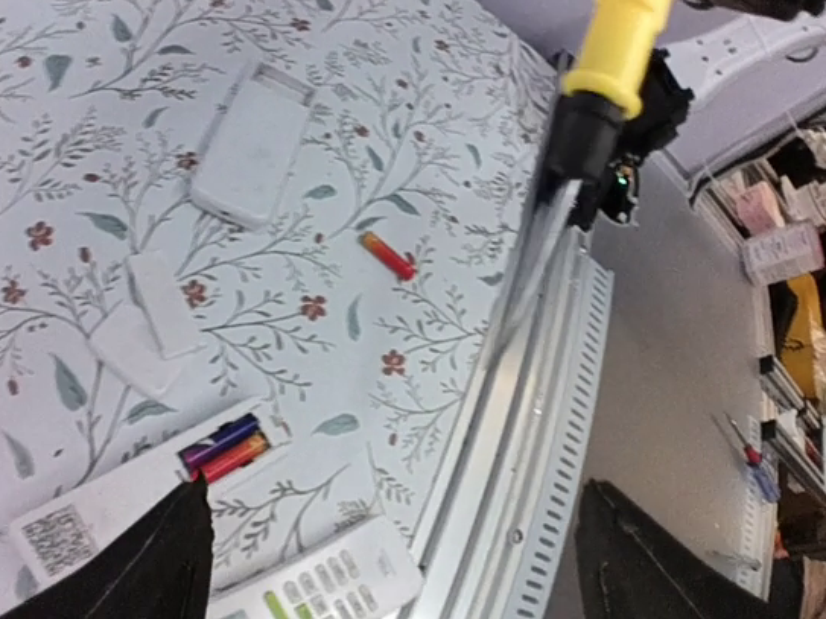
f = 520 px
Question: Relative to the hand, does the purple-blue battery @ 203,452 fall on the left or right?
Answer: Left

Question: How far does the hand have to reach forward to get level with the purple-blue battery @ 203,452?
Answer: About 10.1 centimetres

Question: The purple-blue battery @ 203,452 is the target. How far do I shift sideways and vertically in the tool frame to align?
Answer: Left 9.3 centimetres, then down 10.0 centimetres

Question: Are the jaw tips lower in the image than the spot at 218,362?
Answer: Yes

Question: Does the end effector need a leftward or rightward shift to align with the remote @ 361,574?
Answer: Left

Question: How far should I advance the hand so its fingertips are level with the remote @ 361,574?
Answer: About 8.1 centimetres

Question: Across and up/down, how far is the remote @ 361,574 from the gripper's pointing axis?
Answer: Left 1.8 centimetres, then down 17.4 centimetres

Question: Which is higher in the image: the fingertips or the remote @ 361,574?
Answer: The fingertips

